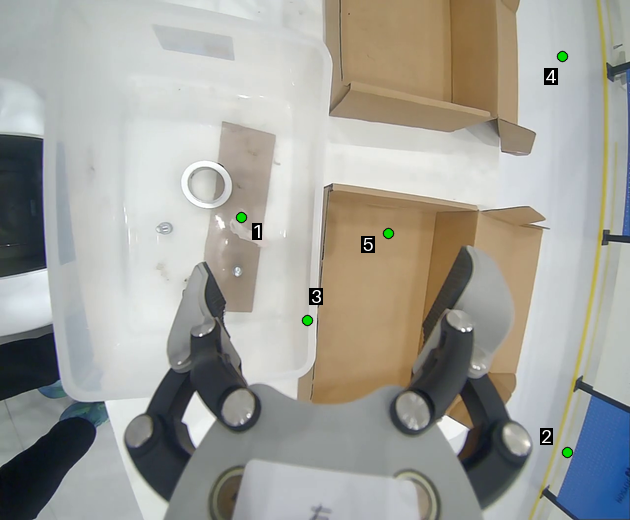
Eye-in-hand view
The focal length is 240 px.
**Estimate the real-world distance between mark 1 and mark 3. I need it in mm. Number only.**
141

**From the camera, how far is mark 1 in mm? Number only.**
272

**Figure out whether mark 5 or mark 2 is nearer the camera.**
mark 5

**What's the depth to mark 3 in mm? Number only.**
218

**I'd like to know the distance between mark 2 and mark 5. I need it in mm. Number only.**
3886

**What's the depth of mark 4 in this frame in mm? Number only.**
1605

